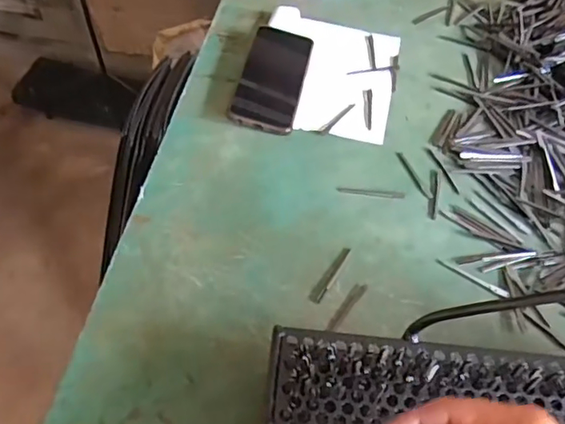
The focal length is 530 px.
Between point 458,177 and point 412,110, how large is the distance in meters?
0.111

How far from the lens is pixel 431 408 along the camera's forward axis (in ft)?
0.948

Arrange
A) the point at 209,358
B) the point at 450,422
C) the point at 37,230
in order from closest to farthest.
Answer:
the point at 450,422 < the point at 209,358 < the point at 37,230

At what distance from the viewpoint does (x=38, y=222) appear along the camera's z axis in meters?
1.233

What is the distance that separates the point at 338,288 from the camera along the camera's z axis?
485 millimetres

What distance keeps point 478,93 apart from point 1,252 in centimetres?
104.9

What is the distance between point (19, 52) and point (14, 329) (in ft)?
2.830

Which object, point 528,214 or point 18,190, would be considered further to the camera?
point 18,190

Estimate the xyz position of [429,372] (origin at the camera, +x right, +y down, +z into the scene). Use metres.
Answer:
(0.101, 0.110, 0.365)

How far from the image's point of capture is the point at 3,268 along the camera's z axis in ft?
3.834

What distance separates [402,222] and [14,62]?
1.432m

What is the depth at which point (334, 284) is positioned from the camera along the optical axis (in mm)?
487

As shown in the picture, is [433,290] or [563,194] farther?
[563,194]

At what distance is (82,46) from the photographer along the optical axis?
1473mm

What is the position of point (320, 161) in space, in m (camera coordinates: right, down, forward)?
(0.041, -0.055, 0.579)

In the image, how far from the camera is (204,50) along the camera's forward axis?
67.8cm

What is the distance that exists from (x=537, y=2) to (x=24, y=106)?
4.069ft

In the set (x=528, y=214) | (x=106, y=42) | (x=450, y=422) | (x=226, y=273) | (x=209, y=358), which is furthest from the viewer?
(x=106, y=42)

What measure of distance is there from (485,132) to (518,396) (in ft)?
1.108

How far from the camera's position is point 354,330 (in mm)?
463

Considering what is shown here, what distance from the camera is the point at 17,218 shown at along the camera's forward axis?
4.064 ft

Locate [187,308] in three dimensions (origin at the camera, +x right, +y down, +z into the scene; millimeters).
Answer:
(-82, 84, 463)

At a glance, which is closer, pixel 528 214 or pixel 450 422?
pixel 450 422
